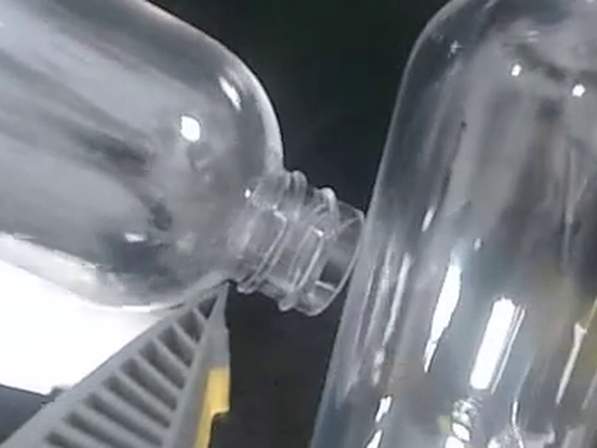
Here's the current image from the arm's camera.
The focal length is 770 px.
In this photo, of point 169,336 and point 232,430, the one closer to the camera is point 169,336.
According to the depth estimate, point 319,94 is 14.1 centimeters from the camera.
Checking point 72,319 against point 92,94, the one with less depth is point 92,94.
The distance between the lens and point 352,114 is 14.1 centimeters.
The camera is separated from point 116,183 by 12.4 centimeters.
